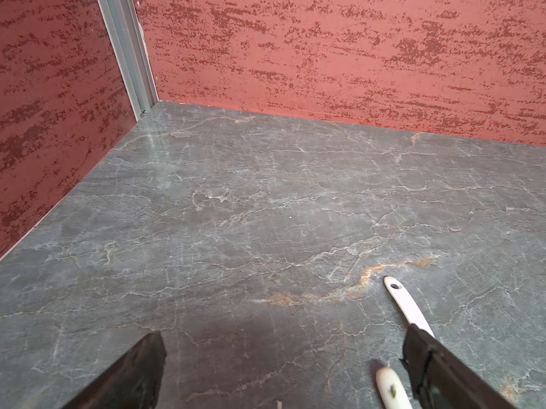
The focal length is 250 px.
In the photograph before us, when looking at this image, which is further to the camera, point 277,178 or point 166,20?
point 166,20

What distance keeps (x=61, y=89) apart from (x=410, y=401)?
17.58 inches

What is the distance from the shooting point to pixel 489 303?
0.20 metres

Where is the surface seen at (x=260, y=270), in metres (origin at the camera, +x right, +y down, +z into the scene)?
(-0.010, 0.054, 0.218)

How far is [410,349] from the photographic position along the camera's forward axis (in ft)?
0.29

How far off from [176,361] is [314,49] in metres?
0.39

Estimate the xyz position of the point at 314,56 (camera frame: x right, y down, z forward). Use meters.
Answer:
(0.063, -0.207, 0.368)

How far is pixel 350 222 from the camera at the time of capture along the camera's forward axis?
0.856 ft

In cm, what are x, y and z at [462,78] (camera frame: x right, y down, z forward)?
(28.4, -17.7, 35.8)

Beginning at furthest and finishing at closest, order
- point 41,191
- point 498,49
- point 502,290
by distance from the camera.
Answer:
point 498,49 → point 41,191 → point 502,290

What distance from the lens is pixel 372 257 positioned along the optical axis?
232mm

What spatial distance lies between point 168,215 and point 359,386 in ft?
0.69

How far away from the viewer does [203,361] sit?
17.0 centimetres

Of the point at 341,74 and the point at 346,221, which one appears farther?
the point at 341,74

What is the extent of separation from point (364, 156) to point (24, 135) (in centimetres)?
39.7

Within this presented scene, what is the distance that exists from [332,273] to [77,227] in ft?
0.78

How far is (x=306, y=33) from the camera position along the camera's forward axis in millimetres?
353

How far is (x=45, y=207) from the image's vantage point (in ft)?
1.03

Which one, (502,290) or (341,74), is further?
(341,74)

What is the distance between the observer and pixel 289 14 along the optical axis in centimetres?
34.3

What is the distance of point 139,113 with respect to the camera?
0.44 meters

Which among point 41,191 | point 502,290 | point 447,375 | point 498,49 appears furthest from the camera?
point 498,49

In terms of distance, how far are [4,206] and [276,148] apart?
0.30 m
